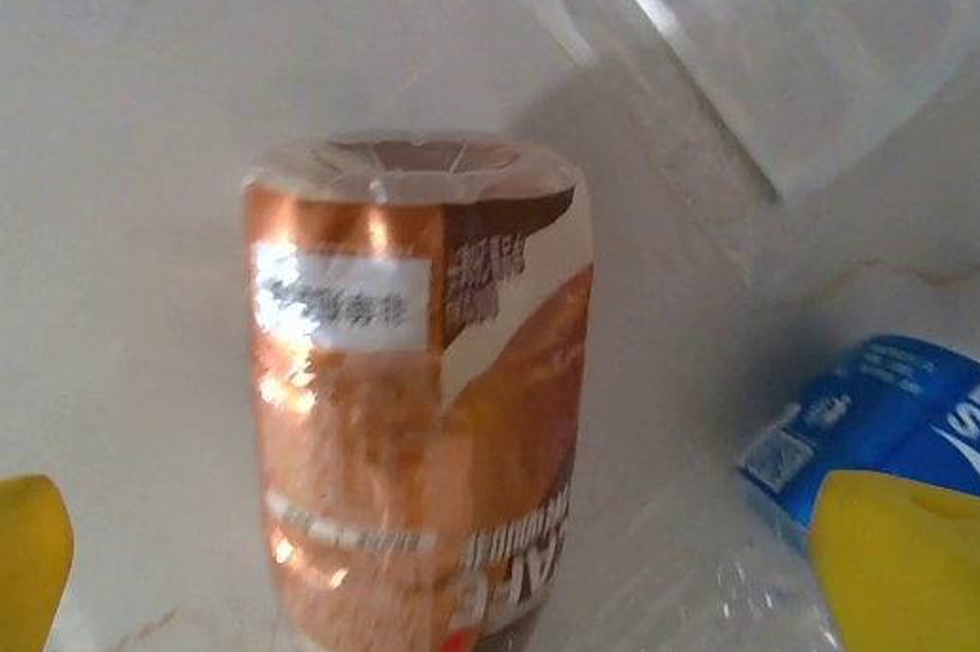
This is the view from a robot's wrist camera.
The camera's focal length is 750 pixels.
Query: Spin the picture half a turn in its own plane. Which side of the blue-labelled bottle at (901, 408) is the copper bottle at (421, 408) on then, right or left?
Result: Right.
Query: With the camera turned upside down around its lens axis, which side of the copper bottle at (421, 408) would the blue-labelled bottle at (901, 408) be on, right or left?
Result: Left.
